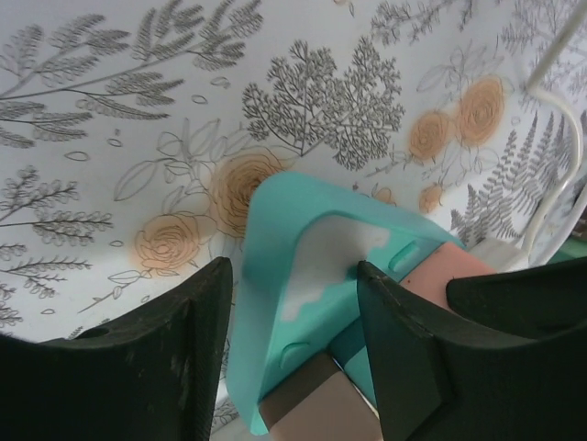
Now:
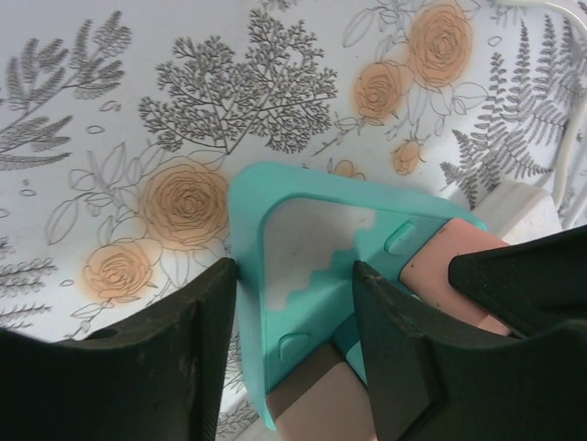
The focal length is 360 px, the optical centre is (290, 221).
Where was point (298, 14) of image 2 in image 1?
[394, 51]
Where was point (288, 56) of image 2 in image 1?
[375, 85]
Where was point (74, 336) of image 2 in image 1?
[102, 301]
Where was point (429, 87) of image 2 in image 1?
[463, 144]
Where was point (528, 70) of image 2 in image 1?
[529, 151]
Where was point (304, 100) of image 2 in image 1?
[374, 126]
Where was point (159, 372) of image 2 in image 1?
on the gripper
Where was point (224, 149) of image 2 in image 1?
[299, 150]
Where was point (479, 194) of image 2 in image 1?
[469, 243]
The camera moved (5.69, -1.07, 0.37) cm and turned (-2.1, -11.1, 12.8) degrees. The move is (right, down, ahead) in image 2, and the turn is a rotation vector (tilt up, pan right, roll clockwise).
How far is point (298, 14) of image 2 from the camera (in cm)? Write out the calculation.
Same point in image 1: (394, 51)
Lens distortion: small
Corrected for the turn = (394, 51) rotated by (2.1, 11.1, -12.8) degrees = (430, -7)
Parallax in x = 430 - 298 = 132 px
Pixels from centre = 430 - 290 = 140 px
Depth = (focal length · move right - pixels from centre · move ahead) / parallax = (360 · 5.69 - 140 · 0.37) / 132 = (2048.4 - 51.8) / 132 = 1996.6 / 132 = 15.1 cm
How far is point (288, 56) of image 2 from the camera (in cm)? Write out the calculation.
Same point in image 1: (375, 85)
Lens distortion: small
Corrected for the turn = (375, 85) rotated by (2.1, 11.1, -12.8) degrees = (417, 36)
Parallax in x = 417 - 288 = 129 px
Pixels from centre = 417 - 290 = 127 px
Depth = (focal length · move right - pixels from centre · move ahead) / parallax = (360 · 5.69 - 127 · 0.37) / 129 = (2048.4 - 46.99) / 129 = 2001.41 / 129 = 15.5 cm
